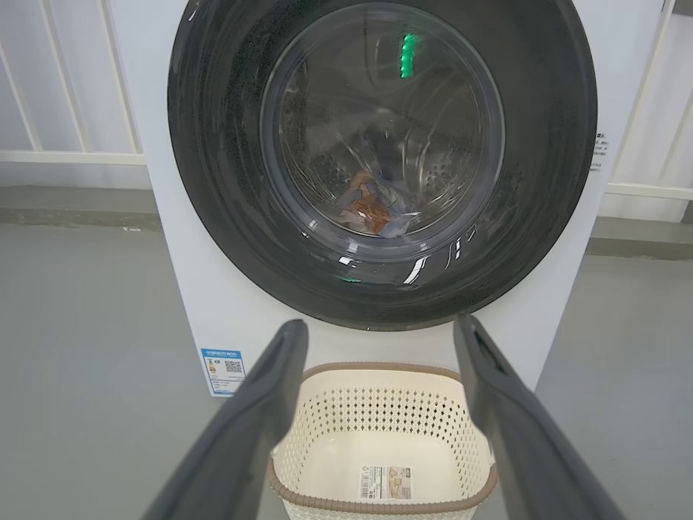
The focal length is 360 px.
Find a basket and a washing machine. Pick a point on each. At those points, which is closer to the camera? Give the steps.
Basket: at (380, 473), depth ≈ 55.6 cm
Washing machine: at (377, 107), depth ≈ 47.7 cm
Compare the depths: 47.7 < 55.6
Closer: washing machine
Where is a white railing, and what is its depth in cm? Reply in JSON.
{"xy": [84, 156], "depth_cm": 114.1}
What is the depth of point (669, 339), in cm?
90.2
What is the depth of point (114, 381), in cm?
68.2
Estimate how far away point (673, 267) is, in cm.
128.7
